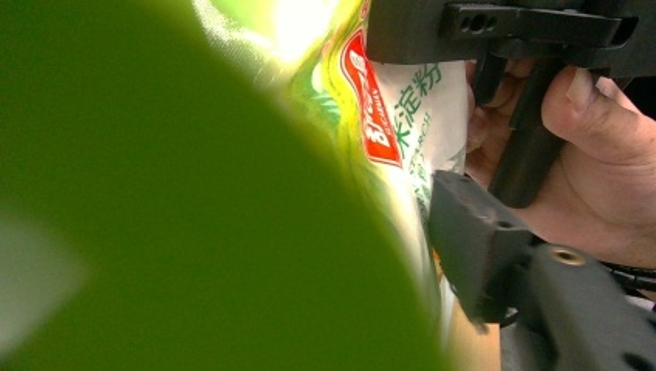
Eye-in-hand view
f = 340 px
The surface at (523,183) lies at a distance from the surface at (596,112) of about 52 millimetres.
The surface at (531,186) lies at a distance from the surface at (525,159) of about 15 millimetres.
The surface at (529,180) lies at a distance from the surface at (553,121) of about 47 millimetres.
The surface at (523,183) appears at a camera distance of 168 millimetres.
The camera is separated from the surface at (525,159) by 162 millimetres.
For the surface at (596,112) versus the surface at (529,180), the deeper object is the surface at (529,180).
